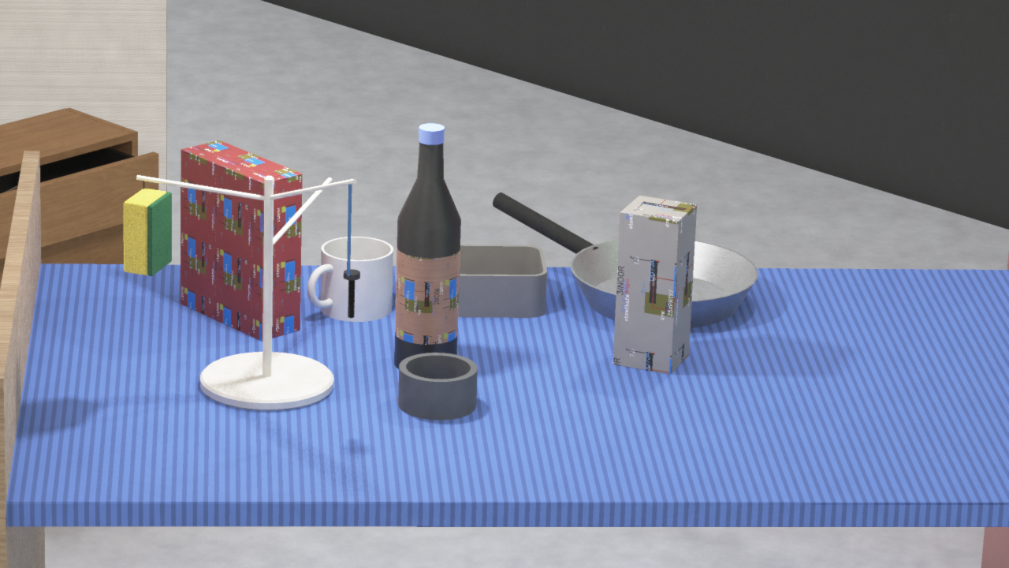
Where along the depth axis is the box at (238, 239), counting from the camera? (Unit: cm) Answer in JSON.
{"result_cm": 436}

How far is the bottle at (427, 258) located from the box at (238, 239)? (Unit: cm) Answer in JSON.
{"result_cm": 27}

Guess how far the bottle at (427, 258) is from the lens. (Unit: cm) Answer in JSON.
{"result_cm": 423}

